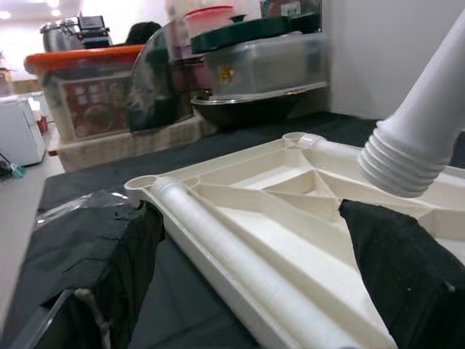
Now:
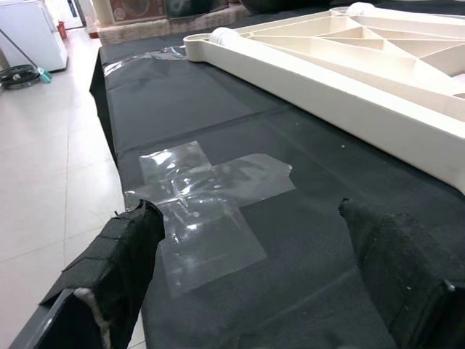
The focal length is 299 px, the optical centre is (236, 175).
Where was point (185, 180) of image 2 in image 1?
out of view
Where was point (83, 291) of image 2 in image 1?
on the gripper
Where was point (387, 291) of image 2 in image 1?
on the gripper
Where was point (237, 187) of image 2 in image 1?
out of view
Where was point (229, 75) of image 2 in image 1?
[167, 241]
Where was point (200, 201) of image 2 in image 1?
out of view
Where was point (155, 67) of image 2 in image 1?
[89, 223]
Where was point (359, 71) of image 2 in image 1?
[302, 278]
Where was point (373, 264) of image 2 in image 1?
on the gripper
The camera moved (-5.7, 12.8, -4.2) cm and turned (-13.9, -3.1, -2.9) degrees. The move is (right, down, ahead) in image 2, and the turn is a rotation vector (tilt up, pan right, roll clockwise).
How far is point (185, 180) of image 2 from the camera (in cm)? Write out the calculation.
Same point in image 1: out of view, so can't triangulate
Estimated depth ≈ 22.6 cm
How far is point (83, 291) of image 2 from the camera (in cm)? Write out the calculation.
Same point in image 1: it moves with the camera, so can't triangulate
Estimated depth ≈ 6.0 cm
